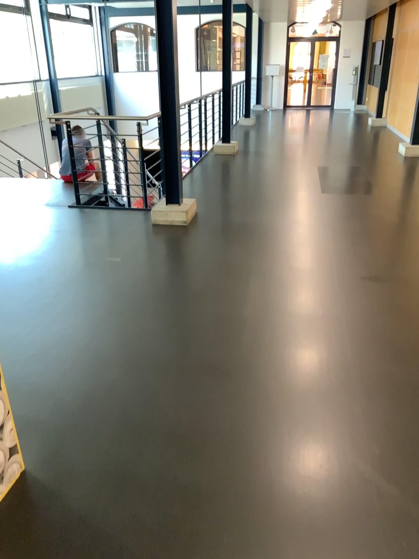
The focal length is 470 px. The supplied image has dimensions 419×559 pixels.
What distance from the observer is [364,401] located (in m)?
2.25

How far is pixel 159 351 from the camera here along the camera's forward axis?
2.66m

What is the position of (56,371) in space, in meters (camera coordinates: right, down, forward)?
(-0.81, 0.49, 2.49)

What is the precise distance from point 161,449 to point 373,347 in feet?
4.51

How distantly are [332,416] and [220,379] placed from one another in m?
0.58

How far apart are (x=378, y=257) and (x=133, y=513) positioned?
2.92 metres

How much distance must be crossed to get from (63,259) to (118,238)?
64 centimetres

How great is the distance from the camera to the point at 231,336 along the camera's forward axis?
2798 millimetres

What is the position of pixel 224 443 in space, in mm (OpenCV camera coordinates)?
(68, 710, 2030)

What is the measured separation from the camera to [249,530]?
1.64 metres

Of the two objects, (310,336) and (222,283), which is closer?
(310,336)

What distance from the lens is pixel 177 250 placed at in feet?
13.3

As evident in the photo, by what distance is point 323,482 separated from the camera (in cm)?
183

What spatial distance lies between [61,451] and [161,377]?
0.63 metres

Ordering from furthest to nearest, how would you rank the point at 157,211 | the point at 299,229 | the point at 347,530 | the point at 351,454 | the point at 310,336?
the point at 157,211
the point at 299,229
the point at 310,336
the point at 351,454
the point at 347,530

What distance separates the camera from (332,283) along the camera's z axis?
3440 mm

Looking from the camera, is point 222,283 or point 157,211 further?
point 157,211

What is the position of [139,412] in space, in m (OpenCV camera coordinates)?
(-0.33, 0.63, 2.21)

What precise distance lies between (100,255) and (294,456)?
2570mm

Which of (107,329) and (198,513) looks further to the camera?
(107,329)

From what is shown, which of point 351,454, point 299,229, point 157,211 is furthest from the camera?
point 157,211

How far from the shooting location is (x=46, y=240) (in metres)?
4.34

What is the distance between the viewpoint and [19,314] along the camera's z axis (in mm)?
3068
